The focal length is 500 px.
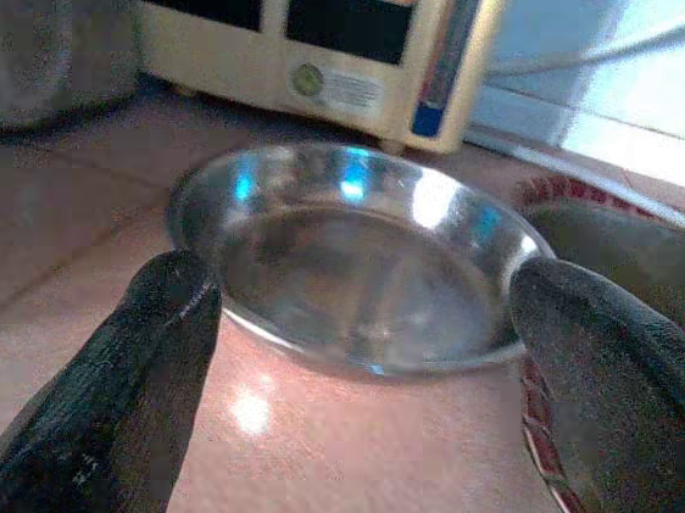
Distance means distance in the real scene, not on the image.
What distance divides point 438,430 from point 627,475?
10.1cm

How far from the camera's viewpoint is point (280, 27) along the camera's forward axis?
283 millimetres

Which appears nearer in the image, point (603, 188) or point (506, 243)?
point (506, 243)

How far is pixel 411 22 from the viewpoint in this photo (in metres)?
0.27

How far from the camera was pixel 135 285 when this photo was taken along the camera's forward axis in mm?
84

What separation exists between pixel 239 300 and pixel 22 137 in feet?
0.55

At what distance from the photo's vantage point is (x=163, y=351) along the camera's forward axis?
7.1 centimetres

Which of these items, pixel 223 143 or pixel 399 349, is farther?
pixel 223 143

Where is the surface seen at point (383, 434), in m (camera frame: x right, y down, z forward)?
(0.013, 0.058, 0.160)

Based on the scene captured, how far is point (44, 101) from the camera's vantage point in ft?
0.83

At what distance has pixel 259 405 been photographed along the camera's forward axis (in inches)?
6.28

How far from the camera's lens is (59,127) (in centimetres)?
27.7

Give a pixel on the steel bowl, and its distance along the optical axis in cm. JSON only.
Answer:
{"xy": [351, 254], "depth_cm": 23.8}

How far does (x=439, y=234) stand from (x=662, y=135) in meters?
0.28

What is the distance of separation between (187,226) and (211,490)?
9.6cm

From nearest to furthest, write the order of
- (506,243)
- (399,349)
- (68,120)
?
(399,349), (506,243), (68,120)

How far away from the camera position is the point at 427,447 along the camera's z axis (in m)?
0.16

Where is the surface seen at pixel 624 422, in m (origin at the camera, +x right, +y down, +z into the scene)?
(0.040, 0.024, 0.069)
